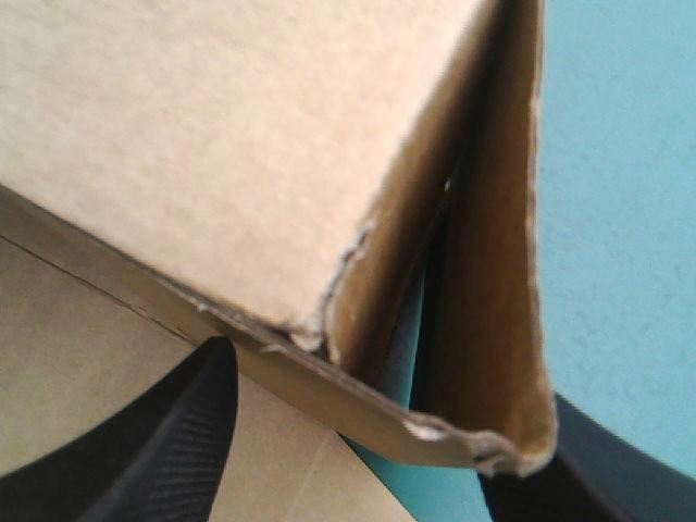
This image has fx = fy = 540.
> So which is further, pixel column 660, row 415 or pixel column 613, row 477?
pixel column 660, row 415
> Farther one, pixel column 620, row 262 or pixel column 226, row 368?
pixel column 620, row 262
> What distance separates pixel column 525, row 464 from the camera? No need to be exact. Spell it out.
eight centimetres
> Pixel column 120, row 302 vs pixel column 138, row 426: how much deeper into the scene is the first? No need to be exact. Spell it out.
nineteen centimetres
